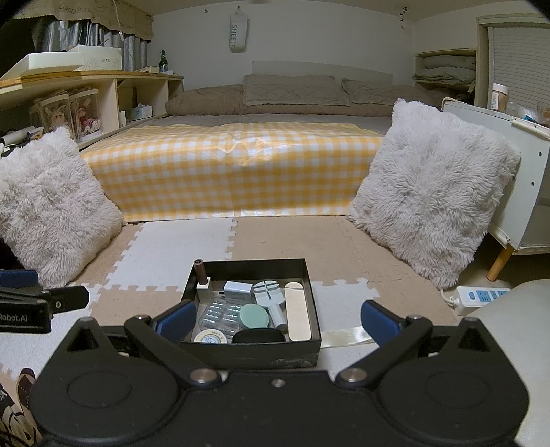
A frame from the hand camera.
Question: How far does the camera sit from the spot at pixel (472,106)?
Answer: Roughly 17.7 inches.

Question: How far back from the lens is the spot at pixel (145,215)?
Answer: Roughly 28.1 inches.

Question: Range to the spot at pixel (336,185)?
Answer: Roughly 27.0 inches.

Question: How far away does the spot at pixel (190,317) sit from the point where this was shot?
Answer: Roughly 4.6 inches.

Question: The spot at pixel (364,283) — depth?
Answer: Roughly 19.3 inches.

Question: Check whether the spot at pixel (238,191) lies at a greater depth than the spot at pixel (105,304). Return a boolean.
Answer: True

